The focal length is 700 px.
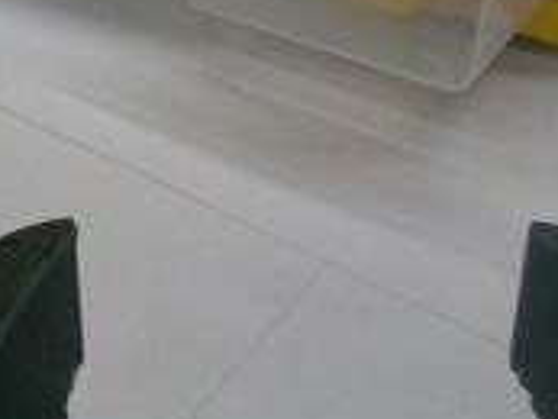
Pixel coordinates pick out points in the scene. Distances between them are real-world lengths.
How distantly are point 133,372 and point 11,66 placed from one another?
0.169m

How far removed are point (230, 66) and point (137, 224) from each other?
0.093 m

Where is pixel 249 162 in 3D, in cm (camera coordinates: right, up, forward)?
(-1.0, 1.6, 24.3)

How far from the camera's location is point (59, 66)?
29.1cm

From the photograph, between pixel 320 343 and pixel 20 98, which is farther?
pixel 20 98

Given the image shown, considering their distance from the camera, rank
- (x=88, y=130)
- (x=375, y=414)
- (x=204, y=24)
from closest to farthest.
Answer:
(x=375, y=414) < (x=88, y=130) < (x=204, y=24)

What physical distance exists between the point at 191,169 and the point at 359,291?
76 millimetres

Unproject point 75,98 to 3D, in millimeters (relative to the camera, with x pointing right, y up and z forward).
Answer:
(-80, 44, 274)

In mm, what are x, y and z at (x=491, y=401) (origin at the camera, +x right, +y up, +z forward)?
(52, -47, 175)

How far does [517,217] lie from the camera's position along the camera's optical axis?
0.220 meters

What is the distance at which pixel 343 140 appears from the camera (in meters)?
0.250

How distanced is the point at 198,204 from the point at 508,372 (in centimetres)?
10.6

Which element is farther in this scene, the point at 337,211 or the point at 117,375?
the point at 337,211

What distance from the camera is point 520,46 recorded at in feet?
0.940

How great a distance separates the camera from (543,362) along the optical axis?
0.319 ft

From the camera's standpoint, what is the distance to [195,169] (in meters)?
0.241

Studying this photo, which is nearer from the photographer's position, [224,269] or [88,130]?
[224,269]

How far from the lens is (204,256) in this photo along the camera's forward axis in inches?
8.34

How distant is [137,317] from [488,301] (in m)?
0.098

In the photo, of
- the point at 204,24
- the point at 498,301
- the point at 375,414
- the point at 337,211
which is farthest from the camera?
the point at 204,24

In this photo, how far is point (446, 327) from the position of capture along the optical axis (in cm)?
19.1

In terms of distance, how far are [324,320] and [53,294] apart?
0.381 ft

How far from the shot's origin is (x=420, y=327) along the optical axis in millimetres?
192
